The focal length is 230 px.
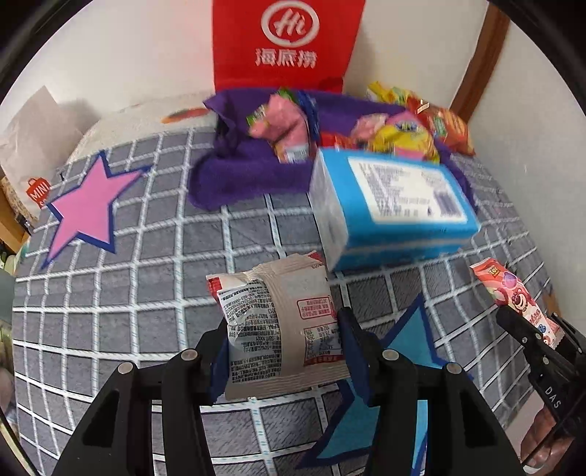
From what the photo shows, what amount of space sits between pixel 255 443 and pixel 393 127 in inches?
14.46

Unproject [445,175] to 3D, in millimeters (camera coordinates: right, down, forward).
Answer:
(165, -83, 184)

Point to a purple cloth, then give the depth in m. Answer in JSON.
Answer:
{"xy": [241, 175], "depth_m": 0.184}

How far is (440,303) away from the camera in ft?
0.584

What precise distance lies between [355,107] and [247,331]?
38.2 cm

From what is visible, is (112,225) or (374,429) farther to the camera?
(112,225)

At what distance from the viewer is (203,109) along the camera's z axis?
300 millimetres

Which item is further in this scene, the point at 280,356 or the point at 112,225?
the point at 112,225

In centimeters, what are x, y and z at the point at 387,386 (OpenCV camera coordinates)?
(3.5, 4.6, 6.3)

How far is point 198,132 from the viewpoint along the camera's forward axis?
0.837ft

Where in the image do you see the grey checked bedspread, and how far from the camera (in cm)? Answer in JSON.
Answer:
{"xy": [146, 293], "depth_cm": 15.1}

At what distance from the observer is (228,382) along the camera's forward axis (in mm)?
85

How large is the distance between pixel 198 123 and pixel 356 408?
1.244 feet

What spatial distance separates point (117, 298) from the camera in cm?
14.3

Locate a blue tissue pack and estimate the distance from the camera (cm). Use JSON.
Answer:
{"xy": [396, 204], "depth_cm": 15.1}

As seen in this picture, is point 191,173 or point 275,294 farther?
point 191,173

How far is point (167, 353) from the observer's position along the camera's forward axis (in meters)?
0.132

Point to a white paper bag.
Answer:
(32,146)

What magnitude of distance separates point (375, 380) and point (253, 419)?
0.311 feet

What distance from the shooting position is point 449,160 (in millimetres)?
257

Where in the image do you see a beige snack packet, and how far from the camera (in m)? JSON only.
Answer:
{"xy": [278, 318], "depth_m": 0.099}

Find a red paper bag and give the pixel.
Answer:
(285, 44)

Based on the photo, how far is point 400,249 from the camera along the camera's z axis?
0.166 meters
